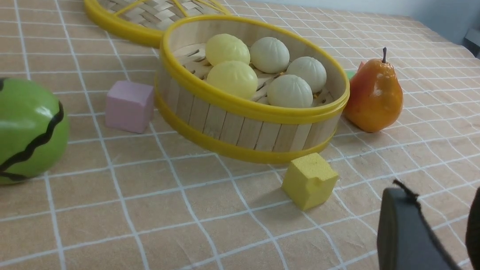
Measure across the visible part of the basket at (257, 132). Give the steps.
Real size ≈ 19.6 cm
Edge pixels: (161, 61), (339, 120)
Apparent size = √((339 − 161)² + (120 − 61)²) = 188 px
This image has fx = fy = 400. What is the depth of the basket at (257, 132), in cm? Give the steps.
Distance = focal length × real size / apparent size = 400 × 19.6 / 188 = 41.7 cm
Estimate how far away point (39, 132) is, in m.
0.272
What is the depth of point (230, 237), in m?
0.315
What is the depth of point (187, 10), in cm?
59.9
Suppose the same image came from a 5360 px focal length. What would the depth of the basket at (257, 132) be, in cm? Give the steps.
Distance = focal length × real size / apparent size = 5360 × 19.6 / 188 = 558.8 cm
